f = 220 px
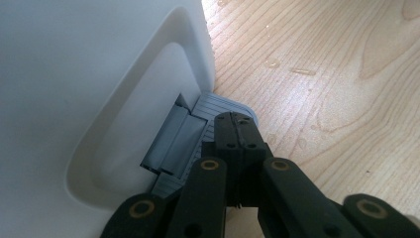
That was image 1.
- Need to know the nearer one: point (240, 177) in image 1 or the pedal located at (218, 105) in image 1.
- Of point (240, 177) in image 1 and the pedal located at (218, 105) in image 1, the shallower in depth is point (240, 177) in image 1.
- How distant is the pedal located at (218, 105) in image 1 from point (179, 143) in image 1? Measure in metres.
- The actual distance between point (179, 143) in image 1 and the pedal located at (218, 105) in image 1 is close to 0.031 m.
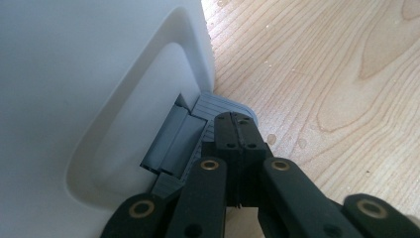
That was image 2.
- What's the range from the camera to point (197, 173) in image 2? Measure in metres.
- The distance between the lens and point (197, 173) in image 2 is 0.066 m.
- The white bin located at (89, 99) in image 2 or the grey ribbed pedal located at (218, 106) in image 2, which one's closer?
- Between the grey ribbed pedal located at (218, 106) in image 2 and the white bin located at (89, 99) in image 2, the one that comes first in depth is the white bin.
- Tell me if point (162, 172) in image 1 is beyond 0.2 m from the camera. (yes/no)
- no
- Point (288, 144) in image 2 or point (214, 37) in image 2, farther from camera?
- Between point (288, 144) in image 2 and point (214, 37) in image 2, the greater distance from the camera belongs to point (214, 37) in image 2.
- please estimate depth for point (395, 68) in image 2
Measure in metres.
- Seen from the camera, point (395, 68) in image 2 lies at a depth of 0.129 m.
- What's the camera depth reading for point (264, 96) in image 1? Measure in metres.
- The camera is separated from point (264, 96) in image 1 by 0.136 m.
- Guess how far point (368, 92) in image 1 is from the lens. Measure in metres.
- The depth of point (368, 92) in image 1 is 0.125 m.
